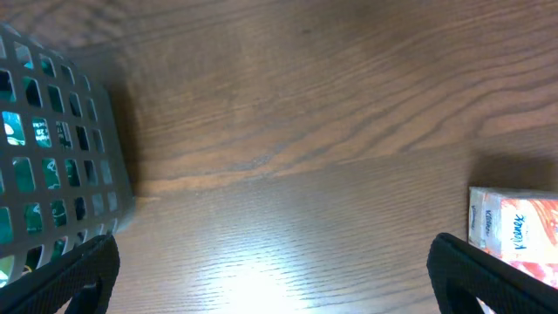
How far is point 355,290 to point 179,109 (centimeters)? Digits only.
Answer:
29.1
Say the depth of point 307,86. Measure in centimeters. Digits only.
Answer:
31.9
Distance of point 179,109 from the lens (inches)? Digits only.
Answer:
13.6
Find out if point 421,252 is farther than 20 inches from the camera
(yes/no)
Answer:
No
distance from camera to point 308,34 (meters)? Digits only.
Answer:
0.320
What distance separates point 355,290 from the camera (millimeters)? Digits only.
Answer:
306
